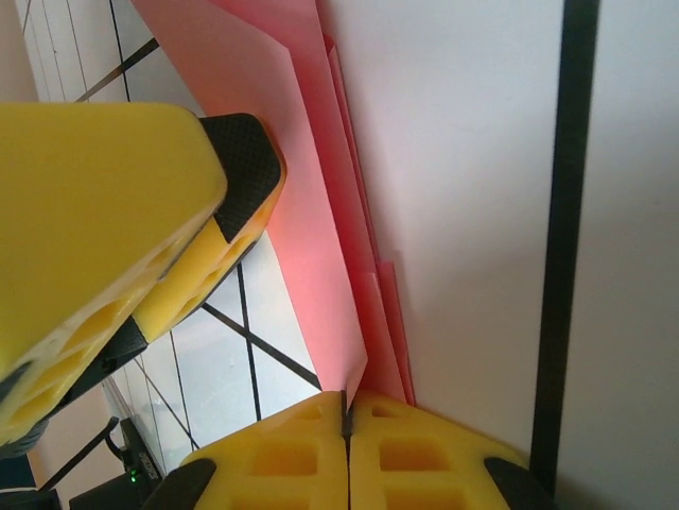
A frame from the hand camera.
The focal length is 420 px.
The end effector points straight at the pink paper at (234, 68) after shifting 2.6 centimetres to the left and 6.9 centimetres up.
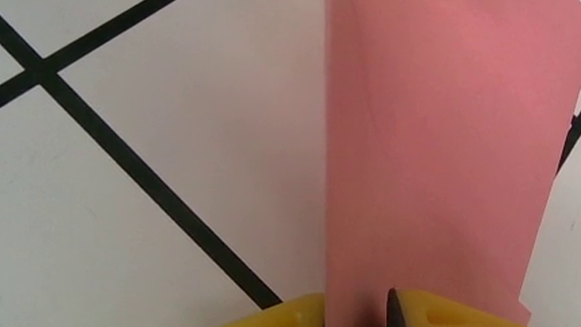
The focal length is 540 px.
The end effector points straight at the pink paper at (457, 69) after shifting 2.3 centimetres to the right and 2.5 centimetres up.
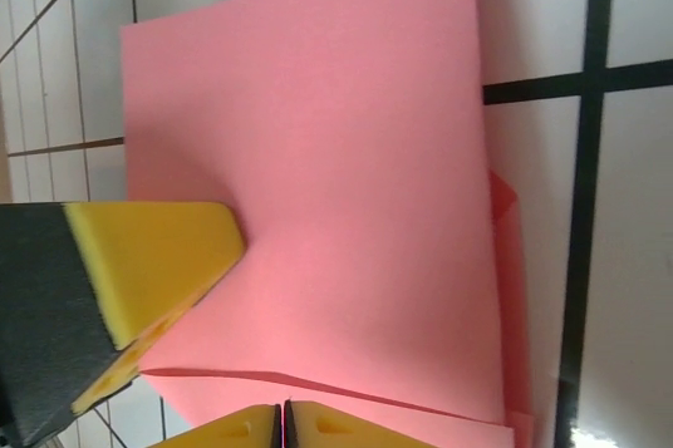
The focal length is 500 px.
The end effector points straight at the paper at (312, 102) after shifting 0.7 centimetres to the right and 4.9 centimetres up.
